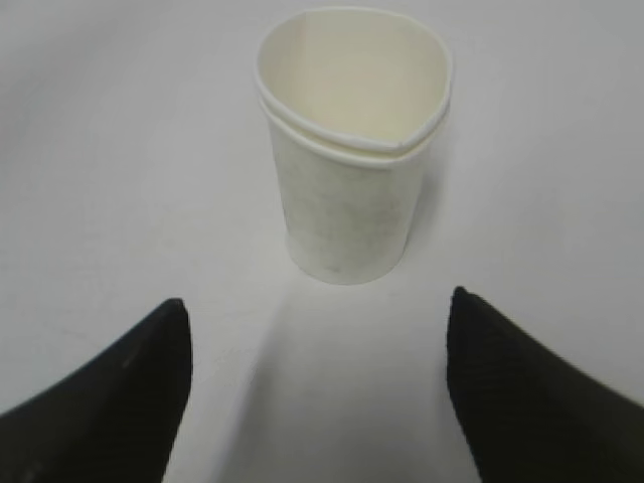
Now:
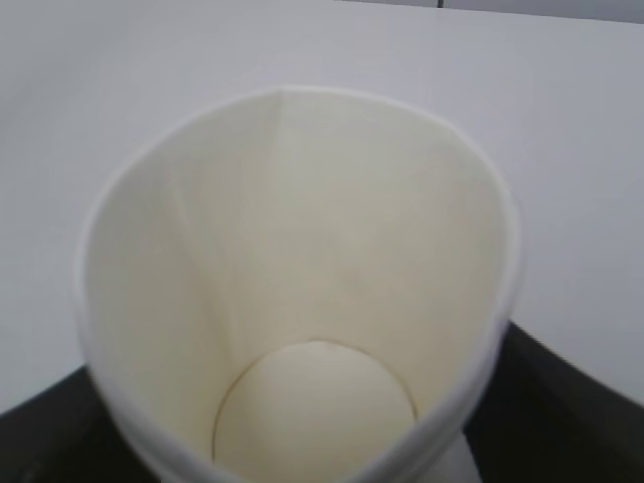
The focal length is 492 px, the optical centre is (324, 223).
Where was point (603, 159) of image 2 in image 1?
[559, 72]
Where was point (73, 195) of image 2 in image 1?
[180, 86]
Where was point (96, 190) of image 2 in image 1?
[195, 83]
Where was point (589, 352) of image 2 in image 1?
[526, 181]
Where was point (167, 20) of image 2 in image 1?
out of view
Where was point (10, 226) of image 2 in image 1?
[140, 104]
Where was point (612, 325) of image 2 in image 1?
[543, 168]
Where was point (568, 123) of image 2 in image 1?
[539, 47]
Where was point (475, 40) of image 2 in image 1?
out of view
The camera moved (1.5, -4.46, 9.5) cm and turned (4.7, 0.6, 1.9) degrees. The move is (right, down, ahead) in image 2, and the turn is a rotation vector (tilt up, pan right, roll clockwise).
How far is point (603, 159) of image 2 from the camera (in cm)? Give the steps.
Same point in image 1: (559, 72)
Lens distortion: small
With the camera's turn undone = (559, 72) rotated by (-4.7, -0.6, -1.9) degrees = (543, 108)
Shift in x = 543 − 603 = -60 px
Pixels from centre = 543 − 324 = 219 px
Depth = (focal length × move right − pixels from centre × move ahead) / shift = (492 × 1.5 − 219 × 9.5) / (-60) = (738 − 2080.5) / (-60) = -1342.5 / (-60) = 22.4 cm
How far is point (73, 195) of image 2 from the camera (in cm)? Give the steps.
Same point in image 1: (180, 86)
Lens distortion: small
With the camera's turn undone = (180, 86) rotated by (-4.7, -0.6, -1.9) degrees = (173, 133)
Shift in x = 173 − 73 = 100 px
Pixels from centre = 173 − 324 = -151 px
Depth = (focal length × move right − pixels from centre × move ahead) / shift = (492 × 1.5 − (-151) × 9.5) / 100 = (738 − (-1434.5)) / 100 = 2172.5 / 100 = 21.7 cm
